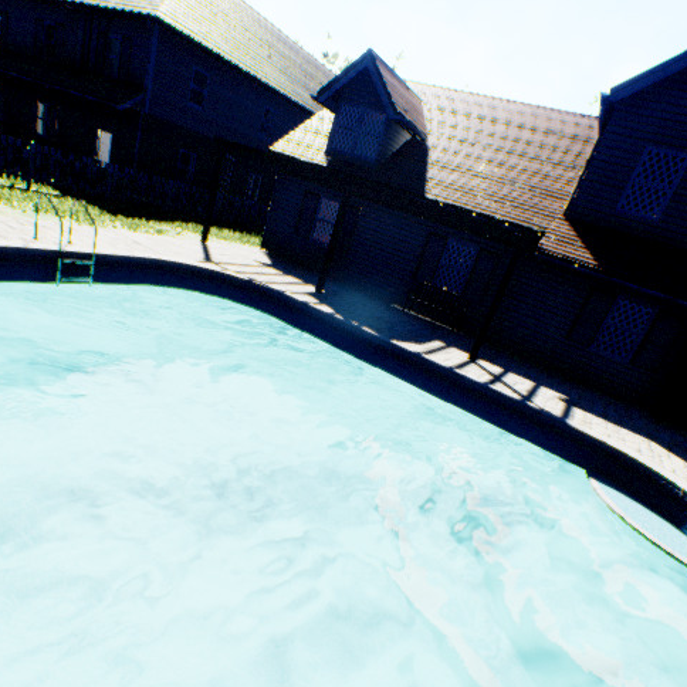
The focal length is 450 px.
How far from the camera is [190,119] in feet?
74.3

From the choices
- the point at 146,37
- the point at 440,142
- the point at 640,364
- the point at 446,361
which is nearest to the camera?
the point at 446,361

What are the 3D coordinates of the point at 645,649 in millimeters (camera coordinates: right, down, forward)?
(3781, 3843, 5357)

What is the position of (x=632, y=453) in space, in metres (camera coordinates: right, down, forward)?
(5.23, 2.02, 8.08)

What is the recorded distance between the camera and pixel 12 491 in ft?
20.5

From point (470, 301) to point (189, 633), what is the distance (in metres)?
11.8

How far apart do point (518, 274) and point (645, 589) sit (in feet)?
30.6

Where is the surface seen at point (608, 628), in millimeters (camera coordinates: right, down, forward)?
(3521, 3795, 5710)

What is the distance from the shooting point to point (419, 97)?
1901 cm

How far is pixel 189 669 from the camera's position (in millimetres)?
4626

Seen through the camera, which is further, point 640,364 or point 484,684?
point 640,364

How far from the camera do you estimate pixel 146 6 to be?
20375 mm

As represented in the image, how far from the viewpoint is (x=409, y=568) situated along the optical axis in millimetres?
6817

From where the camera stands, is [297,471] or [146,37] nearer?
[297,471]

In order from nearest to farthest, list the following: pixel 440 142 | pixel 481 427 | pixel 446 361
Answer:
pixel 481 427 → pixel 446 361 → pixel 440 142

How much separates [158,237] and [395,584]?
38.3ft

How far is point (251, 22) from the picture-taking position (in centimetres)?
2815

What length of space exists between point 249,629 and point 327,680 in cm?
110

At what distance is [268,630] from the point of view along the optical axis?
534cm

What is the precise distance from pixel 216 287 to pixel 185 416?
3885 millimetres

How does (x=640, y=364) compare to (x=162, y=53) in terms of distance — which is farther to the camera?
(x=162, y=53)

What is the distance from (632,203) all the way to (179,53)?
22.0 metres

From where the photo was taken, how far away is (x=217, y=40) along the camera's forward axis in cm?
2303
